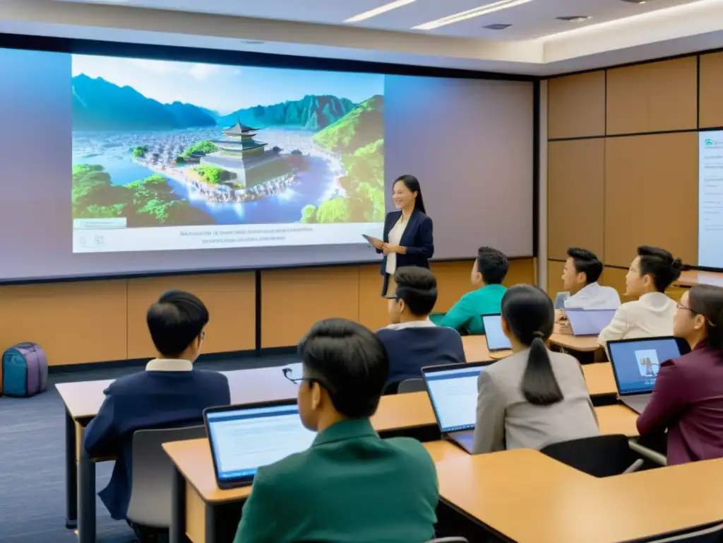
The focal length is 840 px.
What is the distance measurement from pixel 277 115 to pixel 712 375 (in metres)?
5.53

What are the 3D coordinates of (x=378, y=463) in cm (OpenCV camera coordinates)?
(3, 37, 162)

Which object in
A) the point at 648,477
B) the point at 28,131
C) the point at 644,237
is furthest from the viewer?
the point at 644,237

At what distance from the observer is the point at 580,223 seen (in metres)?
8.83

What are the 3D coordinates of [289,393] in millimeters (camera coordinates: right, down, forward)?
(-310, 521, 3584)

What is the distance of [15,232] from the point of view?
21.6 ft

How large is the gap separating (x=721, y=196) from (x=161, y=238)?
486cm

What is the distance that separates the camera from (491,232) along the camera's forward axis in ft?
29.3

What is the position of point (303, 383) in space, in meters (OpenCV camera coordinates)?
(-0.12, 0.23, 1.70)

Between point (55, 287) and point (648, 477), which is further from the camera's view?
point (55, 287)

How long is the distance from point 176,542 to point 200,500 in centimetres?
30

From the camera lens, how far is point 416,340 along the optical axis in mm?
3652

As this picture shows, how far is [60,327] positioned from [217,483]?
5.01 metres

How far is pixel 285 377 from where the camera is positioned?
3.91m

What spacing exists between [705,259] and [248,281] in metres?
4.12

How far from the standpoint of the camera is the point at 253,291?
7.75m

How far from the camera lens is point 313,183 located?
7.83 m

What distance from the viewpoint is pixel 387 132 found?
27.0 ft

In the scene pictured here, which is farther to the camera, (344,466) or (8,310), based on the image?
(8,310)

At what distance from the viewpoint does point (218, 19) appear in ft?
21.6

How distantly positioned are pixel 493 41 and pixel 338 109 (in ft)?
5.27

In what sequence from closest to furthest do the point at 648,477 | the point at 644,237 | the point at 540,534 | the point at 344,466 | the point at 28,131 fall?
the point at 344,466 < the point at 540,534 < the point at 648,477 < the point at 28,131 < the point at 644,237
